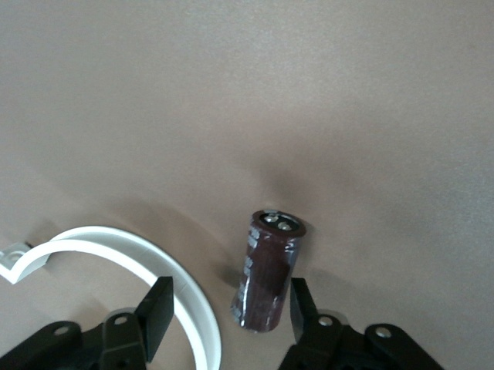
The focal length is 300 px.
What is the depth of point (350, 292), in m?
0.171
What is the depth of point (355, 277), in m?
0.168
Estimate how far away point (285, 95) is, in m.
0.151
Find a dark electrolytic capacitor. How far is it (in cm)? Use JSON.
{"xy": [276, 231], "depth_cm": 14.8}
